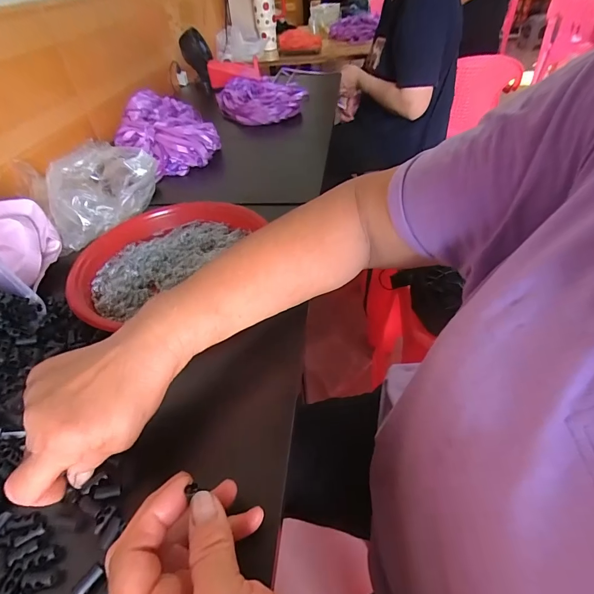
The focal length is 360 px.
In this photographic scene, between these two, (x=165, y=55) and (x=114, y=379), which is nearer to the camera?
(x=114, y=379)

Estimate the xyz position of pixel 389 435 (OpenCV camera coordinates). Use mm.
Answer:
(95, 143, 372)

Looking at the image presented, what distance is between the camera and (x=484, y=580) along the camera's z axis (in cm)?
20.0

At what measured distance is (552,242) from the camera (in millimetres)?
201

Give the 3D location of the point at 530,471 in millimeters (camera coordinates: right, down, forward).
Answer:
(122, 91, 190)

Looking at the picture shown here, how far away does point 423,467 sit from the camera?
0.283m

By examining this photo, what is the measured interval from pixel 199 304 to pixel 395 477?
247mm

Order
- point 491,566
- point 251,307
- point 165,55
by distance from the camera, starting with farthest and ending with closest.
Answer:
point 165,55 > point 251,307 > point 491,566

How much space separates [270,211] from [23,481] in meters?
0.435

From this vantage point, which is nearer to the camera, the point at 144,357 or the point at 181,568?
the point at 181,568

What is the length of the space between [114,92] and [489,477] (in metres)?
1.353

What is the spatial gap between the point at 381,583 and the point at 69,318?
43.2cm

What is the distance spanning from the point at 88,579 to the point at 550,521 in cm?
26.5

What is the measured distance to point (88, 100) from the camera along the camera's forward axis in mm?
1131

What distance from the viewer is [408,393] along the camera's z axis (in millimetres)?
335

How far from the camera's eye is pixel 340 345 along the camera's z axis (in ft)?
3.908

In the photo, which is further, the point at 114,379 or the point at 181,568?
the point at 114,379

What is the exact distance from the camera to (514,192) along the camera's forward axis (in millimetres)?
227

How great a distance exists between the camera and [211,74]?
105.7 centimetres

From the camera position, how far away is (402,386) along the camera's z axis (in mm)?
467

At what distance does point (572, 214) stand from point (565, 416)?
0.106 meters

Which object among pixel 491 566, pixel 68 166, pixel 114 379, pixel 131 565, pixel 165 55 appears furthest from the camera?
pixel 165 55

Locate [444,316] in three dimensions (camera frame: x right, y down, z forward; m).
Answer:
(0.293, 0.039, 0.719)
